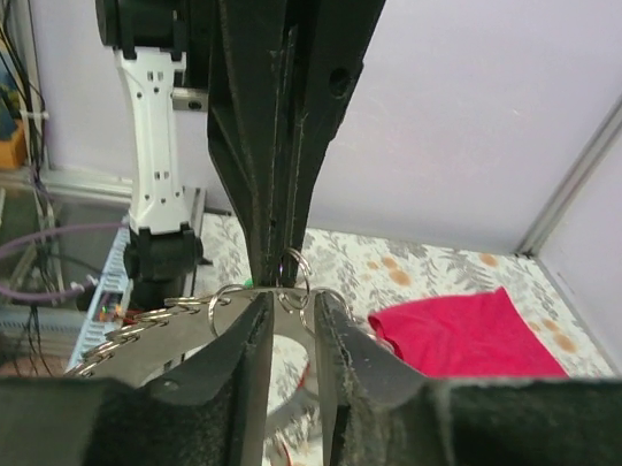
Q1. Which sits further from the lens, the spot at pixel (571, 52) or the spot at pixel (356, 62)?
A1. spot at pixel (571, 52)

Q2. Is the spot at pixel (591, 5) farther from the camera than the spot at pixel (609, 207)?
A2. no

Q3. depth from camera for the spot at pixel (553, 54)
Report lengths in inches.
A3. 30.6

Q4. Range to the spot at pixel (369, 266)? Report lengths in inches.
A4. 32.1

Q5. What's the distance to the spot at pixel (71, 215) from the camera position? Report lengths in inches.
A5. 29.0

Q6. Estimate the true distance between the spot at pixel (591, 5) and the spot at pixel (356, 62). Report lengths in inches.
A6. 30.9

